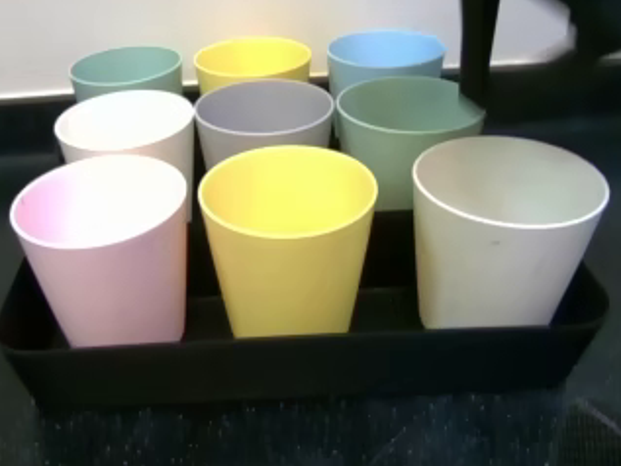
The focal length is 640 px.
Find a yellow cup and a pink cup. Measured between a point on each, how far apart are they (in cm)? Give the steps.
Yellow cup: at (288, 237), depth ~ 23.6 cm
Pink cup: at (102, 247), depth ~ 24.1 cm
Difference across the image ~ 7.0 cm
Depth difference = 24.1 - 23.6 = 0.5 cm
Straight-line distance = sqrt(difference across the image**2 + depth difference**2) = sqrt(7.0**2 + 0.5**2) = 7.0 cm
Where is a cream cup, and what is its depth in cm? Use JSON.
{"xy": [508, 232], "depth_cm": 23.6}
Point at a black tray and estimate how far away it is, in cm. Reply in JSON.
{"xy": [292, 369], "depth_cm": 27.1}
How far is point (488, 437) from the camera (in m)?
0.26
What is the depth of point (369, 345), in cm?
26.1
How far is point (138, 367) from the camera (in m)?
0.27
